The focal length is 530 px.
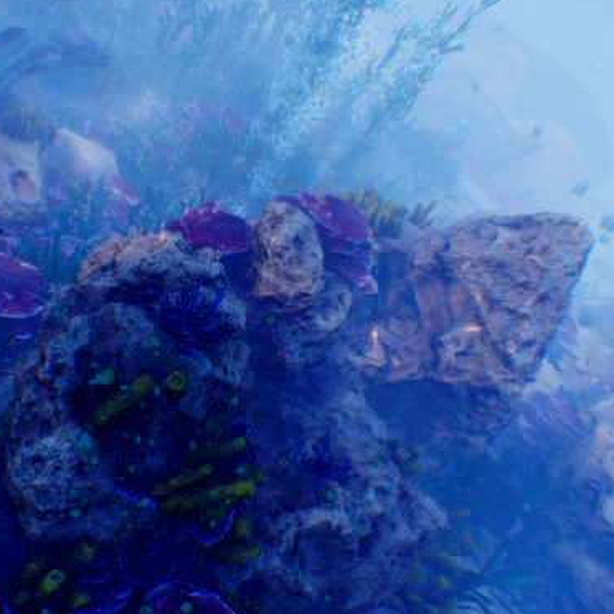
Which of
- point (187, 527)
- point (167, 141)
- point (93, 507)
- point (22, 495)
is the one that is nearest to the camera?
point (22, 495)

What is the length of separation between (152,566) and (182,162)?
979 cm

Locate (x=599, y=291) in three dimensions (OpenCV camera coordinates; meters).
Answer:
(13.82, -0.87, 28.33)

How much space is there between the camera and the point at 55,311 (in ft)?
13.9

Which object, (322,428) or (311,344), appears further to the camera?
(322,428)

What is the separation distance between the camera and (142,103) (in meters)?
12.9

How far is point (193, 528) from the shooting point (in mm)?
3810

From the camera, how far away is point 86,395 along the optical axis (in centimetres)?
389

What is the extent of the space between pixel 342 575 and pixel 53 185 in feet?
26.7

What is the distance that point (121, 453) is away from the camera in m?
3.96

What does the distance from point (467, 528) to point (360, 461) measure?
539cm

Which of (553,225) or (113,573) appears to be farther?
(553,225)

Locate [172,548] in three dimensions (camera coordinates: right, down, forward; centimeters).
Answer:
(-109, 191, 417)

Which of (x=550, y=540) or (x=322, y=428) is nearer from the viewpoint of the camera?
(x=322, y=428)

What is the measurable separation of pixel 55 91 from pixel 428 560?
13.3 m

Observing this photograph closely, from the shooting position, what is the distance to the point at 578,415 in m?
11.6

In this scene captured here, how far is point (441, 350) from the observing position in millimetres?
8198

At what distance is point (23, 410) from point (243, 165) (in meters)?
9.67

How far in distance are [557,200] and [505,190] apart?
13.5ft

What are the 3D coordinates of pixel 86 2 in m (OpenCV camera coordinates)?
(-6.62, -9.18, 14.57)

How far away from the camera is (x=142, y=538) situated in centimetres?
404

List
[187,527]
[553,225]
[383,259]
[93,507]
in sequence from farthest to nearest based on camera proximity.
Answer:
1. [383,259]
2. [553,225]
3. [187,527]
4. [93,507]

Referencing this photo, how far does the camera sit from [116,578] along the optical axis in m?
3.91
